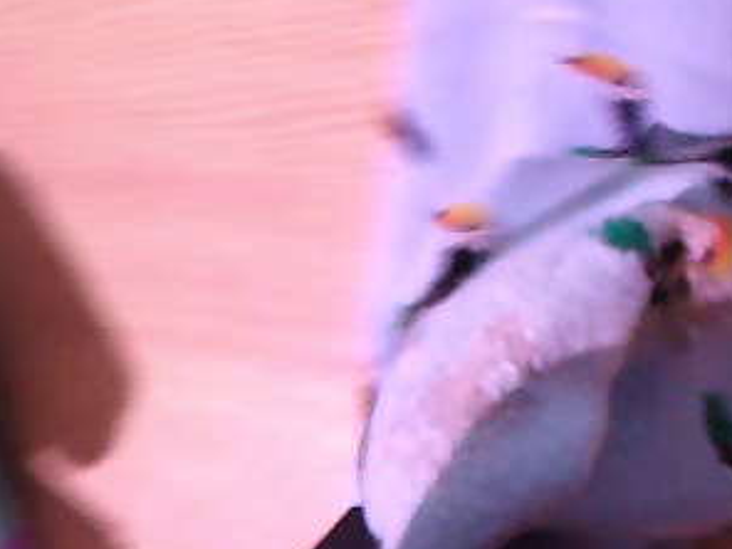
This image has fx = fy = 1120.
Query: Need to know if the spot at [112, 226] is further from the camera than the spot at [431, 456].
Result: yes
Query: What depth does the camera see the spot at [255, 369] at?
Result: 0.262 m
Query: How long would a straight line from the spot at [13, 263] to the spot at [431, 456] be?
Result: 0.211 m
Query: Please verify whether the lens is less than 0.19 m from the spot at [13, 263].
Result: no
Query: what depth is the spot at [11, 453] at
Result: 0.291 m
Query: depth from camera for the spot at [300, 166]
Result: 0.259 m
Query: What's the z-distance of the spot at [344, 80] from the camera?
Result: 0.255 m
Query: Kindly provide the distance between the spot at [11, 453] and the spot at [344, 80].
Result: 0.131 m
